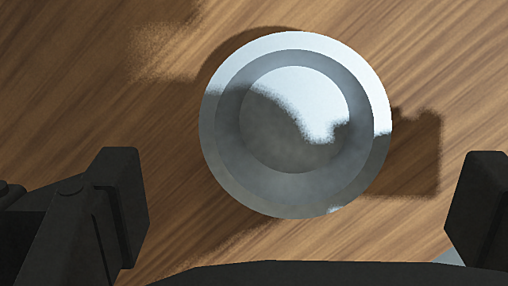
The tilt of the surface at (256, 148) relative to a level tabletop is 0°.
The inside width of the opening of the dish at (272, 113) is 48mm.
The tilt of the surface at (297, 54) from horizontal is 70°.
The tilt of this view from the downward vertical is 16°.
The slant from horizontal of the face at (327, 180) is 67°.
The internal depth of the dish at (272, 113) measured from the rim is 14mm.
